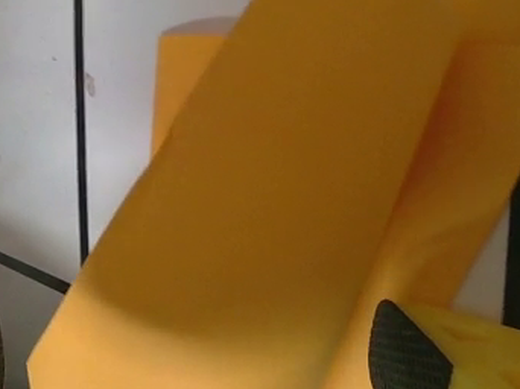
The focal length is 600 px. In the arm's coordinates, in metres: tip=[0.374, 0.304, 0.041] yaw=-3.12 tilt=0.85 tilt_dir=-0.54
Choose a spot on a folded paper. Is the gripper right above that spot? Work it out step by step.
Folded paper: at (297, 199)
Spot straight below the gripper: (198, 331)
Offset right in the image: about 0.015 m
Offset up in the image: about 0.023 m
Image right, in the arm's axes = (cos(yaw), sin(yaw)) = (cos(-3.12), sin(-3.12)) = (-1.000, -0.022)
Image up, in the arm's axes = (-sin(yaw), cos(yaw)) = (0.022, -1.000)
Move = offset right * image right + offset up * image up = 0.015 * (-1.000, -0.022) + 0.023 * (0.022, -1.000) = (-0.014, -0.023) m
Goal = tip + move = (0.374, 0.304) + (-0.014, -0.023) = (0.360, 0.281) m
Distance to move = sqrt((-0.014)^2 + (-0.023)^2) = 0.027 m
Lined up (within 0.02 m)? 0.027 >= 0.02, so no
